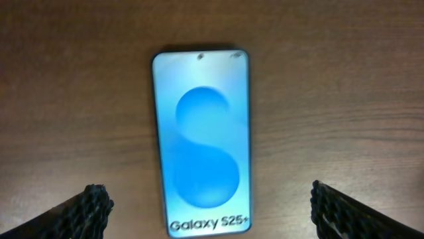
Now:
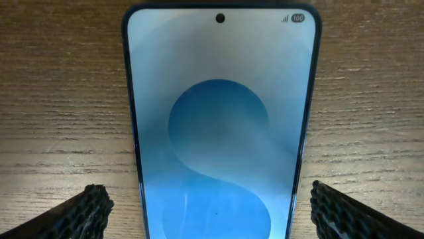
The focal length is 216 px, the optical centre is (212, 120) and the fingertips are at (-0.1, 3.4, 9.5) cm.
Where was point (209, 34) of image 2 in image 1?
[194, 65]
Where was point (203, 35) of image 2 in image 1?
[192, 65]
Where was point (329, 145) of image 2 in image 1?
[268, 121]
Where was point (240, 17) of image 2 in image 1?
[209, 56]
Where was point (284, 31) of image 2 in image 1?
[231, 61]
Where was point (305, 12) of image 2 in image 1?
[241, 51]
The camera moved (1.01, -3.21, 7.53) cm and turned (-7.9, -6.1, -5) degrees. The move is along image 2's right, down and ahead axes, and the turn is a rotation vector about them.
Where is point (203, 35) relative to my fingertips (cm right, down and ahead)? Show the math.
In image 1: (192, 65)
Lens distortion: small
Corrected for the turn = (192, 65) rotated by (7.9, 6.1, 5) degrees = (221, 32)
Parallax in x = 221 − 203 = 18 px
Pixels from centre = 221 − 212 = 9 px
Depth = (focal length × move right − pixels from centre × move ahead) / parallax = (216 × 1.01 − 9 × 7.53) / 18 = (218.16 − 67.77) / 18 = 150.39 / 18 = 8.4 cm
Right of the camera = (x − centre x) × depth / focal length = (203 − 212) × 8.4 / 216 = -0.4 cm
Down from the camera = (y − centre y) × depth / focal length = (35 − 120) × 8.4 / 216 = -3.3 cm
From the fingertips = (right, down, depth) − fingertips = (-0.4, -3.3, 8.4) − (-0.1, 3.4, 9.5) = (-0.3, -6.7, -1.1) cm
Would closing now pinch that exact spot? no
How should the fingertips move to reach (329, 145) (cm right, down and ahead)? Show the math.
In image 1: (268, 121)
Lens distortion: small
Corrected for the turn = (268, 121) rotated by (7.9, 6.1, 5) degrees = (295, 97)
Parallax in y = 97 − 145 = -48 px
Pixels from centre = 97 − 120 = -23 px
Depth = (focal length × move down − pixels from centre × move ahead) / parallax = (216 × (-3.21) − (-23) × 7.53) / (-48) = (-693.36 − (-173.19)) / (-48) = -520.17 / (-48) = 10.8 cm
Right of the camera = (x − centre x) × depth / focal length = (329 − 212) × 10.8 / 216 = 5.9 cm
Down from the camera = (y − centre y) × depth / focal length = (145 − 120) × 10.8 / 216 = 1.2 cm
From the fingertips = (right, down, depth) − fingertips = (5.9, 1.2, 10.8) − (-0.1, 3.4, 9.5) = (6.0, -2.2, 1.3) cm
Would closing now pinch that exact spot? no
